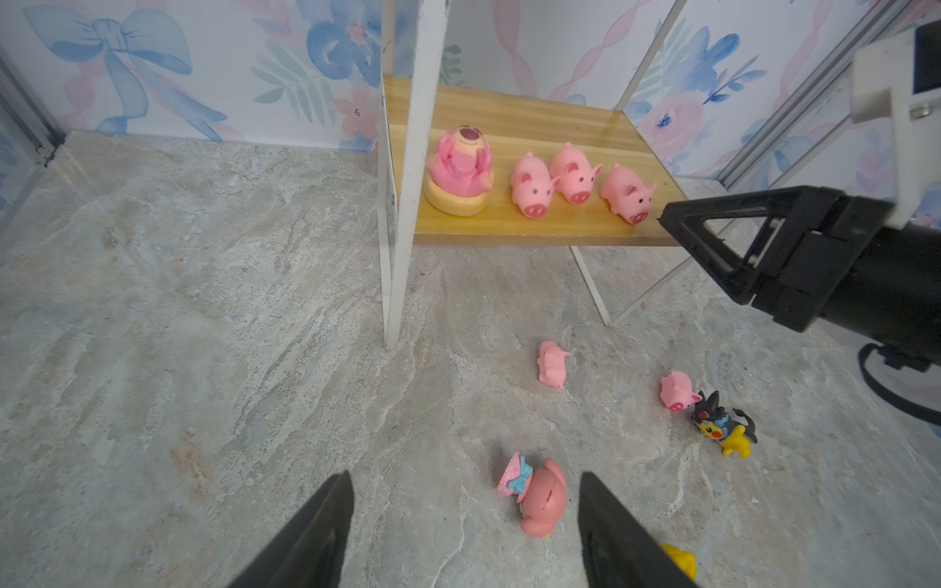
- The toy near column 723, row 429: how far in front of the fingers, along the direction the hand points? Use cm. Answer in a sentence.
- Ignoring sideways offset, the toy near column 723, row 429 is ahead of the fingertips along the gripper's pointing direction by 19.1 cm.
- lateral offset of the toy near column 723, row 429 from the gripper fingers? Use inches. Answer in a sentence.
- Relative to the jaws, the side-to-side position of the toy near column 723, row 429 is 10.9 in to the right.
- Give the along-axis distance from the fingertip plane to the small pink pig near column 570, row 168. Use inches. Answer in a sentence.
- Projected onto the approach axis, the distance from the fingertips to the small pink pig near column 570, row 168 comes to 8.7 in.
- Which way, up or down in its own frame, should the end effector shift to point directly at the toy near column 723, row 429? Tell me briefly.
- Move down.
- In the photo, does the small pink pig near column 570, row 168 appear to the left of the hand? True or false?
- False.
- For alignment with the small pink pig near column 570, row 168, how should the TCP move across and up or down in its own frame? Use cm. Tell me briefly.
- Shift 8.7 cm to the right and 5.6 cm up.
